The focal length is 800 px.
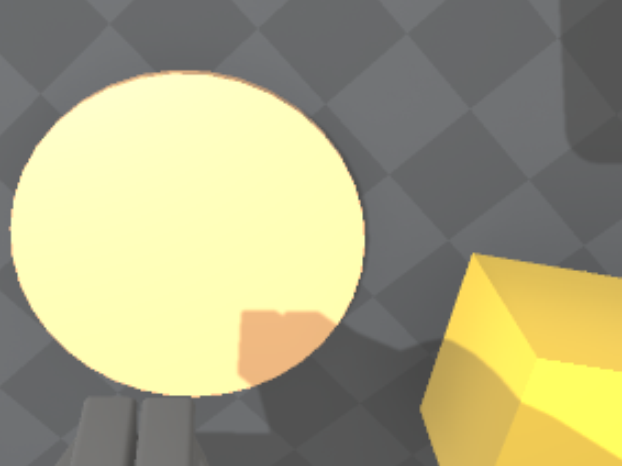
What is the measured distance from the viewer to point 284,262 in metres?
0.203

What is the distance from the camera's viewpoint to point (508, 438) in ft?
0.572

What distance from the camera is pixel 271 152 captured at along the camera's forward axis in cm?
19.1

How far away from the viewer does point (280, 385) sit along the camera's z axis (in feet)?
0.732

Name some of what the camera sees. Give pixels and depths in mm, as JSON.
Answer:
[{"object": "cube", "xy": [585, 416], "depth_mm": 173}, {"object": "coaster", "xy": [187, 234], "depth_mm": 198}]

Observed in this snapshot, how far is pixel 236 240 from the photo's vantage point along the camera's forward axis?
20.0cm

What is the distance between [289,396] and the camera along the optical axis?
225 mm
